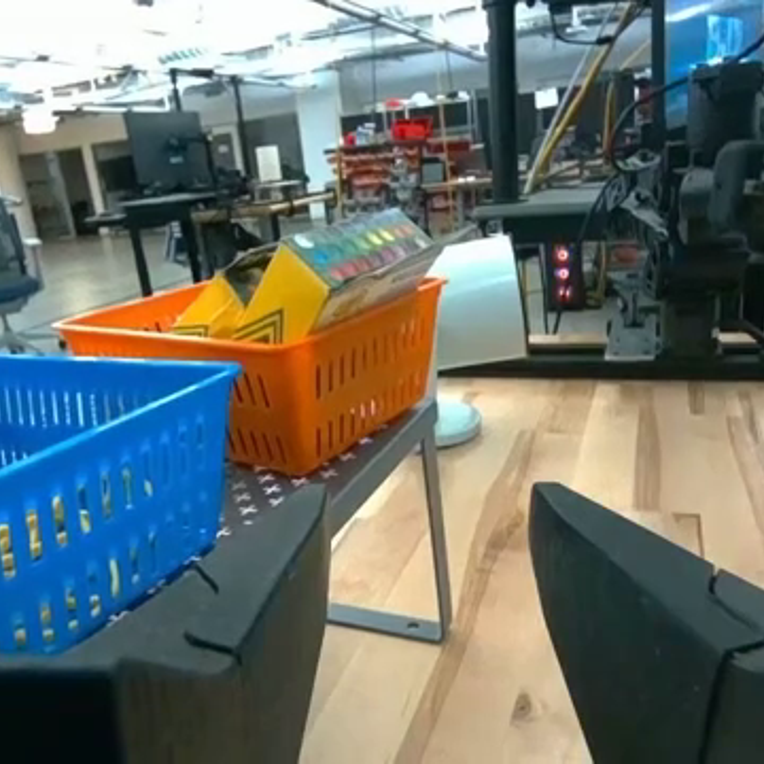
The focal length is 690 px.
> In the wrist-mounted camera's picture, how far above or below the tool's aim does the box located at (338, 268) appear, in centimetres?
Up 1.3 centimeters.
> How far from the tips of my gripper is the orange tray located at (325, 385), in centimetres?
15.1 centimeters.
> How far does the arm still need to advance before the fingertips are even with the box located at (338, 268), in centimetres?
14.2 centimeters.
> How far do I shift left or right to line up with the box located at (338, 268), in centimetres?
Left 2.2 centimeters.
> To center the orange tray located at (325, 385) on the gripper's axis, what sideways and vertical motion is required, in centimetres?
Left 2.8 centimeters; down 3.1 centimeters.
